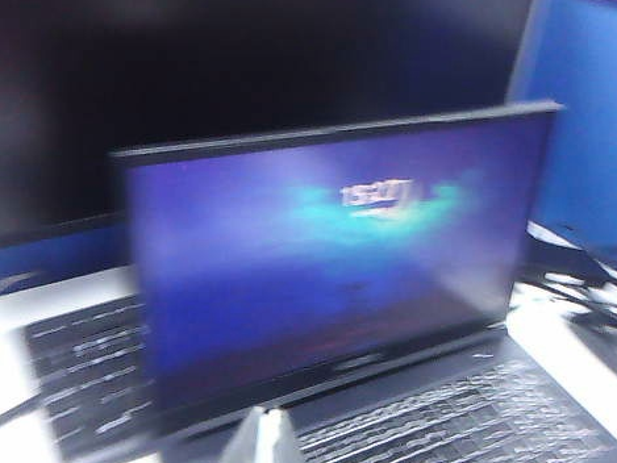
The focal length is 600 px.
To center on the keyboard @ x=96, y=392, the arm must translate left.
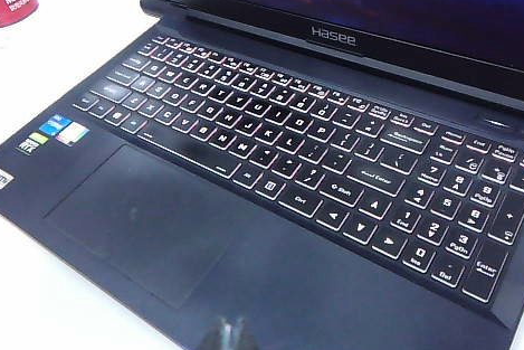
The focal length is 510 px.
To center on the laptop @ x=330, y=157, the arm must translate right.
